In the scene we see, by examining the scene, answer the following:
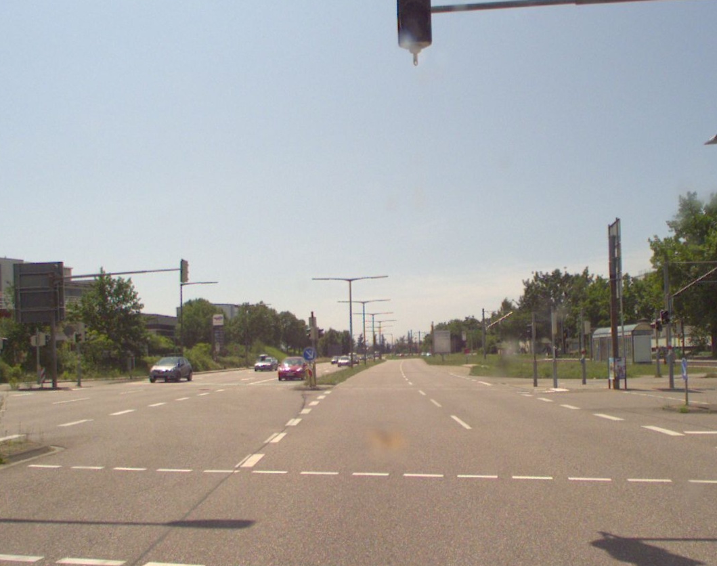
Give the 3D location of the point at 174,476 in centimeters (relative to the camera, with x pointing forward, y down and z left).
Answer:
(832, 249, 238)

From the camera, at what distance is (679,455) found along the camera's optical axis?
9380 mm

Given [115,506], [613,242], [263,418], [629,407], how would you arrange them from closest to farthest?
[115,506]
[263,418]
[629,407]
[613,242]

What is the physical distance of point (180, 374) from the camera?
4078 centimetres

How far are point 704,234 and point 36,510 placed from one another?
6526cm

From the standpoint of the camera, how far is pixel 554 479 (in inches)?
302

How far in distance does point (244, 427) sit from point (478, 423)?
516cm

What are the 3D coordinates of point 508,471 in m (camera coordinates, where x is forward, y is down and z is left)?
(8.24, 2.41, -1.93)

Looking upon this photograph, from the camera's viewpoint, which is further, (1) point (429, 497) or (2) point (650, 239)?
(2) point (650, 239)

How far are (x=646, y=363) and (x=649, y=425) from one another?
120 feet

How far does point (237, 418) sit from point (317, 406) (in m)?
3.88

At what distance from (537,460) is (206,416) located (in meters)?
10.4

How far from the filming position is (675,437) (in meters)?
11.4

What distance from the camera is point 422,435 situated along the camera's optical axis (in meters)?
12.0

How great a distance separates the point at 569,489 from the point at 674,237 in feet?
214

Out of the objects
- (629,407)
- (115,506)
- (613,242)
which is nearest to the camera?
(115,506)

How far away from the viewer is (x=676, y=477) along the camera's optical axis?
7.65 m

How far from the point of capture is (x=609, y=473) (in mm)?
8016

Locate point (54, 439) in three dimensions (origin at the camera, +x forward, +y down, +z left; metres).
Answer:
(12.46, 2.99, 5.82)

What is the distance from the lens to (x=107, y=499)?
23.1 ft

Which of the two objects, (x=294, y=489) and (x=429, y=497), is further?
(x=294, y=489)

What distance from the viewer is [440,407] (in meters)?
18.9

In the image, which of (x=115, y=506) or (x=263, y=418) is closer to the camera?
(x=115, y=506)
